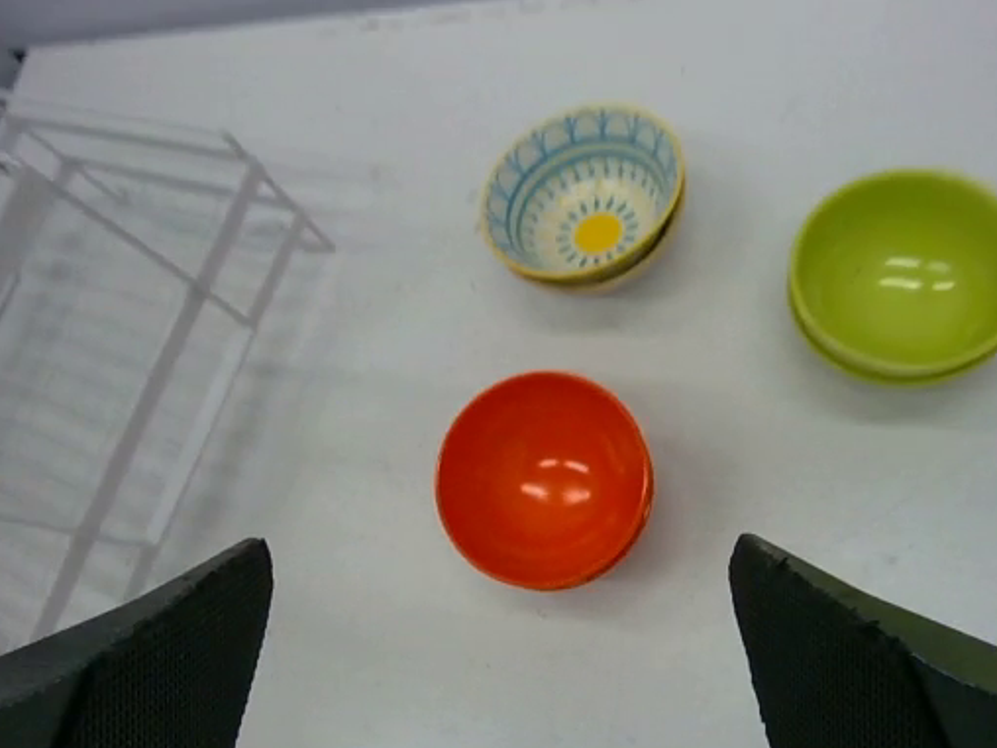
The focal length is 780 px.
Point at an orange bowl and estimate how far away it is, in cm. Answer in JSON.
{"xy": [542, 470], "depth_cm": 44.2}
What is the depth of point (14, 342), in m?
0.68
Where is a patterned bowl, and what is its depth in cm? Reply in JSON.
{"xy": [581, 191], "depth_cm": 50.2}
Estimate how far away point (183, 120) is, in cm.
69.0
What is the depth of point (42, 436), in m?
0.63
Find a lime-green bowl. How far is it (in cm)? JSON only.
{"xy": [913, 275], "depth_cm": 41.8}
